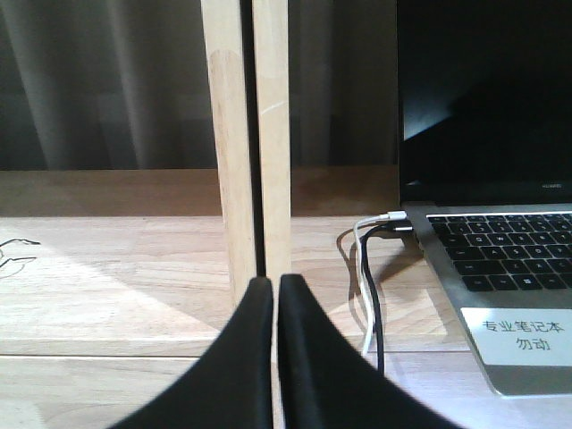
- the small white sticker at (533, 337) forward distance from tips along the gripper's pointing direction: 14.3 centimeters
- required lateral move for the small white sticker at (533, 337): right
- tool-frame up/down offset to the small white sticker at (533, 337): down by 12.9 centimeters
